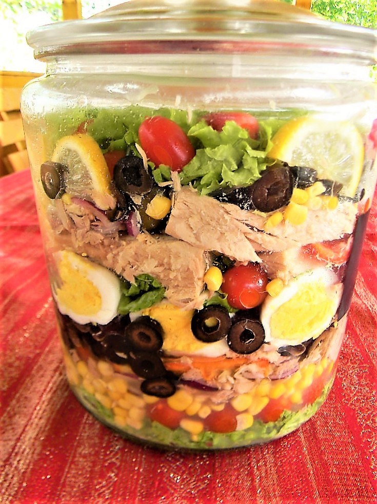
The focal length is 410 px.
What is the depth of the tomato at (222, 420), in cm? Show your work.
Edge pixels: (205, 420), (237, 420)
True span ≈ 1.8 cm
Span in pixels = 237 − 205 = 32 px
Depth = focal length × true span ÷ span in pixels = 410 × 1.8 ÷ 32 = 23.1 cm
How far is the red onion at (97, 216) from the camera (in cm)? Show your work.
Edge pixels: (71, 198), (123, 230)
True span ≈ 3.0 cm
Span in pixels = √((123 − 71)² + (230 − 198)²) = 61 px
Depth = focal length × true span ÷ span in pixels = 410 × 3.0 ÷ 61 = 20.2 cm
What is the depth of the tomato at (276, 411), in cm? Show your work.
Edge pixels: (262, 421), (285, 398)
True span ≈ 1.9 cm
Span in pixels = √((285 − 262)² + (421 − 398)²) = 33 px
Depth = focal length × true span ÷ span in pixels = 410 × 1.9 ÷ 33 = 23.6 cm
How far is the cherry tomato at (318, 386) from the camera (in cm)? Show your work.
Edge pixels: (333, 365), (303, 405)
True span ≈ 3.2 cm
Span in pixels = √((333 − 303)² + (405 − 365)²) = 50 px
Depth = focal length × true span ÷ span in pixels = 410 × 3.2 ÷ 50 = 26.2 cm
